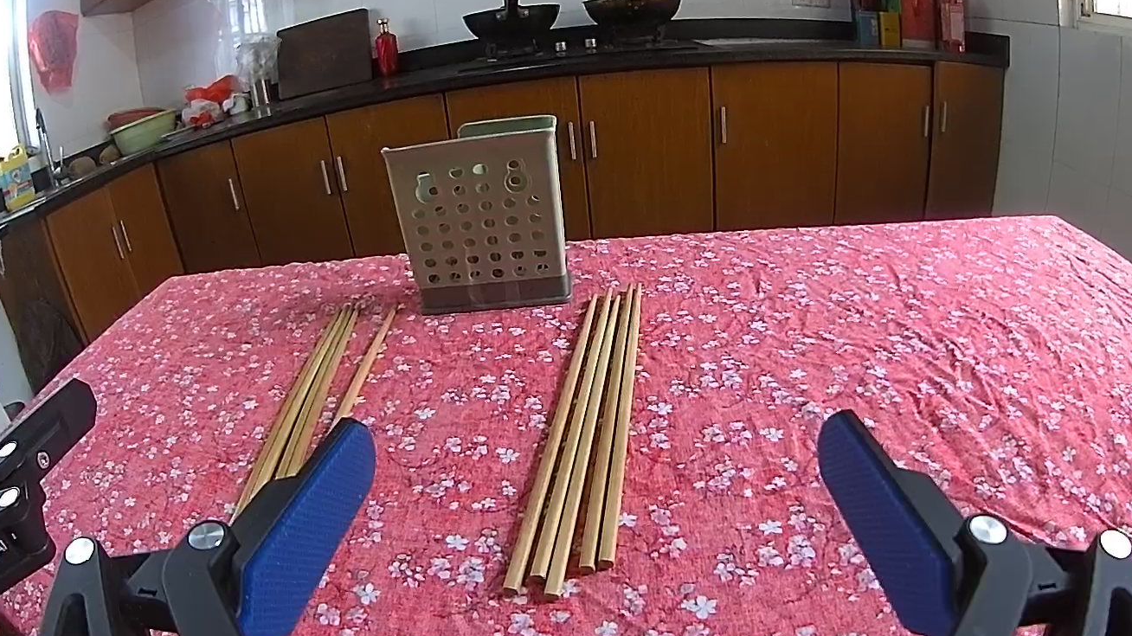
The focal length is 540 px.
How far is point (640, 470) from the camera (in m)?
0.26
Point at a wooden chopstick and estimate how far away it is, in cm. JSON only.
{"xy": [514, 581], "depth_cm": 19.9}
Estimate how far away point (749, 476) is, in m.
0.25
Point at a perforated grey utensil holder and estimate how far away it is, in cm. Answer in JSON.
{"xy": [476, 198], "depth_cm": 39.3}
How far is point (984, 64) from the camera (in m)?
1.42
